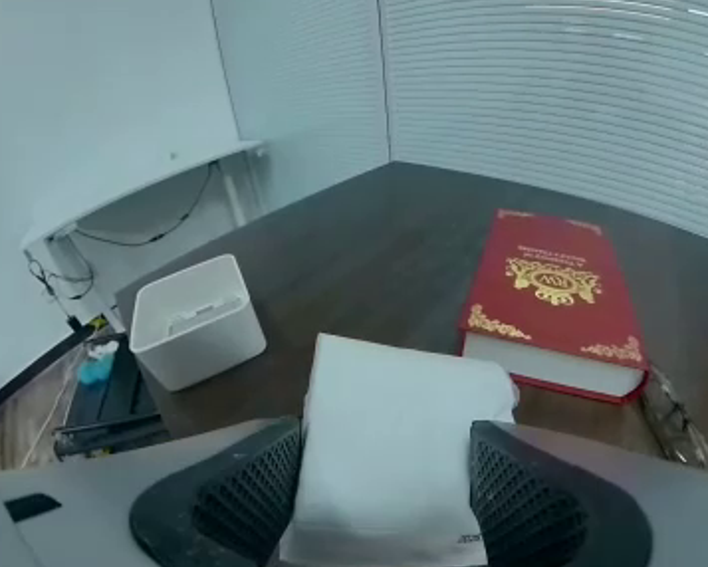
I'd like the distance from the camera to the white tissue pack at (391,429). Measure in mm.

Roughly 96 mm from the viewpoint.

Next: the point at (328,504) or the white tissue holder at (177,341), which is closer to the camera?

The point at (328,504), by the look of it.

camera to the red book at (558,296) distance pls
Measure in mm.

Approximately 252 mm.

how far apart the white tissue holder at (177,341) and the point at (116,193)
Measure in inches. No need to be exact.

About 52 in, straight-line.

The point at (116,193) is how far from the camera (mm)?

I'd estimate 1127 mm.

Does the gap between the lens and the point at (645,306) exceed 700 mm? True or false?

false

